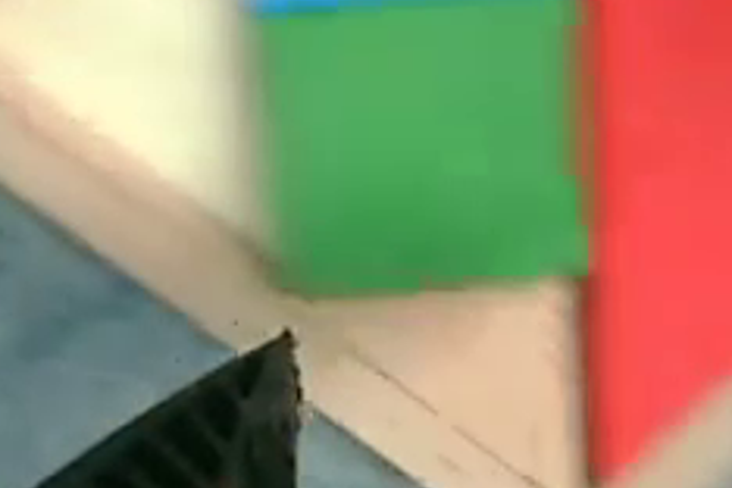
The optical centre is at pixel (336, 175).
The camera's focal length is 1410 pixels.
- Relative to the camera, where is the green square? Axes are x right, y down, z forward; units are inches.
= 0.4, -0.2, 6.3
